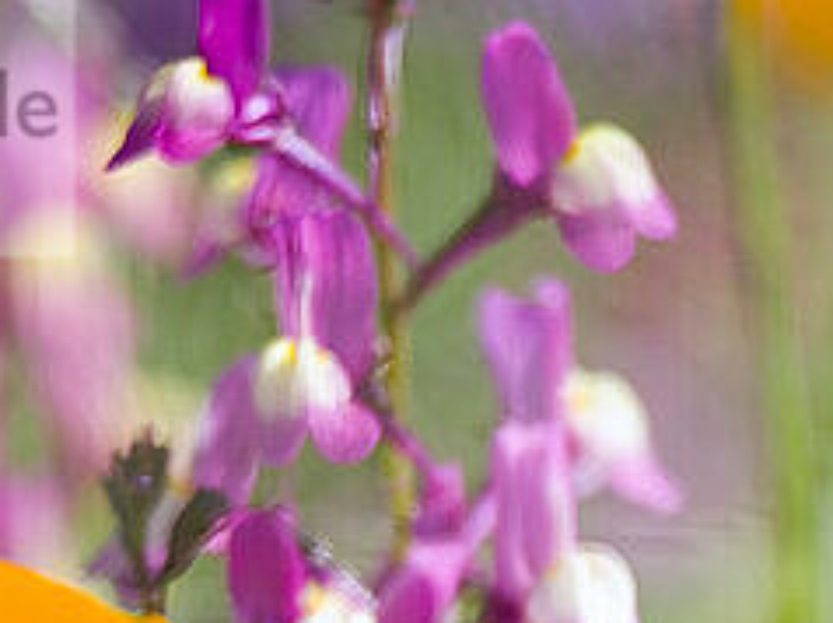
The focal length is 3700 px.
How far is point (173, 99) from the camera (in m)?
0.32
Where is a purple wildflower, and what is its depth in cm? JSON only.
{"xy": [302, 362], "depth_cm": 32.6}
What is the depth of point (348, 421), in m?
0.33
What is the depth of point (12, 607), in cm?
29.1
